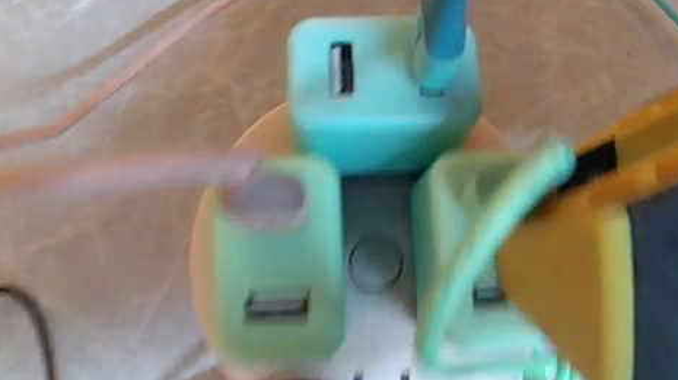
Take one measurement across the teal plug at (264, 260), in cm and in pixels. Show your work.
Physical span ≈ 2.5 cm
Endpoints: (215, 262), (343, 259)
Span in the image = √((343 - 215)² + (262 - 259)²) = 128 px
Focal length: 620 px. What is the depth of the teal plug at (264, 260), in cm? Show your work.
Distance from the camera = focal length × physical span / span in the image = 620 × 2.5 / 128 = 12.1 cm
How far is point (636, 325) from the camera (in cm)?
8.5
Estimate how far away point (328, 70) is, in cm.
12.2
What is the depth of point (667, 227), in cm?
7.8
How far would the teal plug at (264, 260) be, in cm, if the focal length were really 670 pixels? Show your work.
Distance from the camera = focal length × physical span / span in the image = 670 × 2.5 / 128 = 13.1 cm
